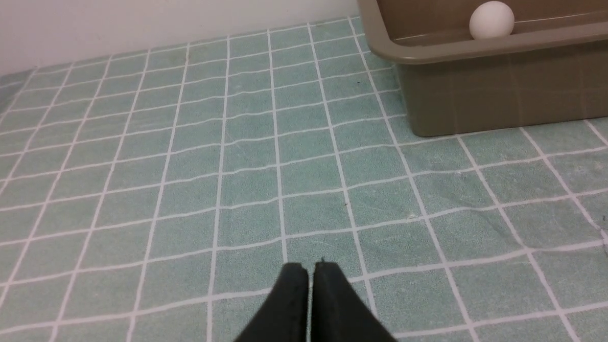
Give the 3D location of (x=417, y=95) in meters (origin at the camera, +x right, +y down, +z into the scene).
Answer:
(0.081, -0.054, 0.332)

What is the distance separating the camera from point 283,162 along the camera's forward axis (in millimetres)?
372

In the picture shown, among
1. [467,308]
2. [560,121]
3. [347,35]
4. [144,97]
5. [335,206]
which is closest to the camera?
[467,308]

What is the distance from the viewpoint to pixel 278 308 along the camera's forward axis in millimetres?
90

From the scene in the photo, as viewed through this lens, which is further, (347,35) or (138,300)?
(347,35)

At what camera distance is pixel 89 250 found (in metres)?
0.327

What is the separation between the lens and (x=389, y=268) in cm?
28.0

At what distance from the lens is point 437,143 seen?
1.190 feet

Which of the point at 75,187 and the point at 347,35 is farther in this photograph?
the point at 347,35

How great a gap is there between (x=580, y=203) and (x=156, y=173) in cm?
31.3

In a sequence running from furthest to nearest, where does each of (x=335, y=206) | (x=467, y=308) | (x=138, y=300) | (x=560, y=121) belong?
(x=560, y=121)
(x=335, y=206)
(x=138, y=300)
(x=467, y=308)

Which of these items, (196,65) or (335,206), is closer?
(335,206)

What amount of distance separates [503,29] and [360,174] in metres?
0.226

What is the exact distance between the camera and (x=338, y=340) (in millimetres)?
78

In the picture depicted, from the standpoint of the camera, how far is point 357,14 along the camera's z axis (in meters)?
0.560

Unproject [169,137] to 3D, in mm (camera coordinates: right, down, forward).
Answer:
(-122, -30, 421)

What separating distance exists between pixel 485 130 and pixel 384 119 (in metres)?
0.080

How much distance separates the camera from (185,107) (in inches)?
17.98

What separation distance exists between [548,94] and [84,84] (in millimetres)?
463

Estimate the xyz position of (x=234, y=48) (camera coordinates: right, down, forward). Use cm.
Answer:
(-8.1, -14.1, 53.7)

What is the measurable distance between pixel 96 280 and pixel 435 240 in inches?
8.78

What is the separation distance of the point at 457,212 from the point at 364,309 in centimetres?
23.3

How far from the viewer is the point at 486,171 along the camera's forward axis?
33.2cm
